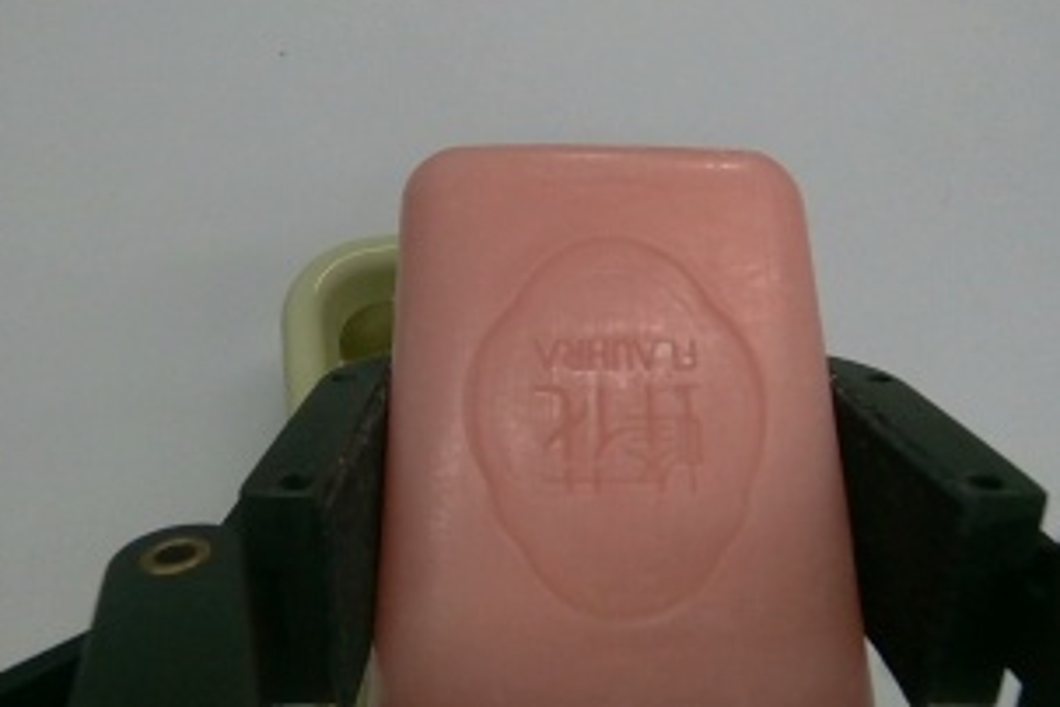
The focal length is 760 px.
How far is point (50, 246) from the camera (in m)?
0.199
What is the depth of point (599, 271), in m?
0.086
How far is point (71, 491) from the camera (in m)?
0.168
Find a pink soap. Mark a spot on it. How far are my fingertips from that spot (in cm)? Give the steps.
Where the fingertips would meet: at (586, 418), depth ≈ 11.4 cm
Pink soap: at (620, 645), depth ≈ 7.4 cm
Ahead = object depth - fingertip depth = 7.4 - 11.4 = -4.0 cm
Right of the fingertips ≈ 0.0 cm
Down from the fingertips ≈ 2.0 cm
Straight-line distance = √(ahead² + right² + down²) = √((-4.0)² + 0.0² + 2.0²) = 4.5 cm
